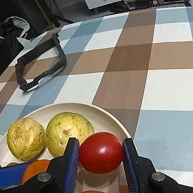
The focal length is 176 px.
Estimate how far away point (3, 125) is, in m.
0.272
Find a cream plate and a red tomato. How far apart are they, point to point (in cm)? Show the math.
Cream plate: at (115, 121), depth ≈ 15.8 cm
Red tomato: at (100, 152), depth ≈ 11.0 cm
Gap across the image ≈ 2.0 cm
Depth gap = 15.8 − 11.0 = 4.8 cm
Total distance = √(gap across the image² + depth gap²) = √(2.0² + 4.8²) = 5.2 cm
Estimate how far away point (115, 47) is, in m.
0.289
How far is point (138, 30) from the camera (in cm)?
30.2
